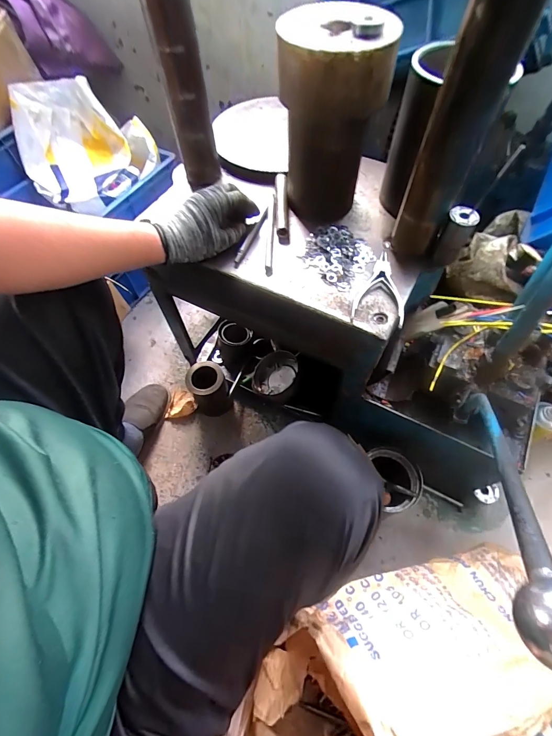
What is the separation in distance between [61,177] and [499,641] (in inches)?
52.77

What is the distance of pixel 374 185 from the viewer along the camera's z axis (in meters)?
0.604

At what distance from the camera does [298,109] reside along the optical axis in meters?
0.475

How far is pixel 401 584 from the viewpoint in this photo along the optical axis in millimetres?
534

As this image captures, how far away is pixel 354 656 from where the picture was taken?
0.432 meters

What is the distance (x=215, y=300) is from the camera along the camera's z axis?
586 millimetres

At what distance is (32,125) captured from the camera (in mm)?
875

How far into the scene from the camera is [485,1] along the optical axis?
0.971ft

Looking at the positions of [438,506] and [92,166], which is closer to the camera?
[438,506]

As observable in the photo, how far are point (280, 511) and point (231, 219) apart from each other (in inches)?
16.48

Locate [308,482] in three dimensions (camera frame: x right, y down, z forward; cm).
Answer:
(3.2, 10.8, 31.6)

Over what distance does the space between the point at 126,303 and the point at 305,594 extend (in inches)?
31.67

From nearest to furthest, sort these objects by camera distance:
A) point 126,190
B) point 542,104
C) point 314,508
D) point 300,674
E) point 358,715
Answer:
point 314,508 < point 358,715 < point 300,674 < point 542,104 < point 126,190

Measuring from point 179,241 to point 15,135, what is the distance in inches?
29.39

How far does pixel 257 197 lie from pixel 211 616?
0.596 metres

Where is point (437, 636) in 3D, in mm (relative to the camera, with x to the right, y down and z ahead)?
(219, 363, 443)

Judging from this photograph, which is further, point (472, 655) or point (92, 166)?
point (92, 166)

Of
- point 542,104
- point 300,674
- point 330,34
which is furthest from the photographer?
point 542,104

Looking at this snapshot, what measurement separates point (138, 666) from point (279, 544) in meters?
0.158

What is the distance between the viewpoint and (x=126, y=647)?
285mm

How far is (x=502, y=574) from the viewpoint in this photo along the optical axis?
0.561 meters

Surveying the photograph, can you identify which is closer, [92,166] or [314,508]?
[314,508]

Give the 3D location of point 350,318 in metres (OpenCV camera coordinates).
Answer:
(0.104, -0.069, 0.467)
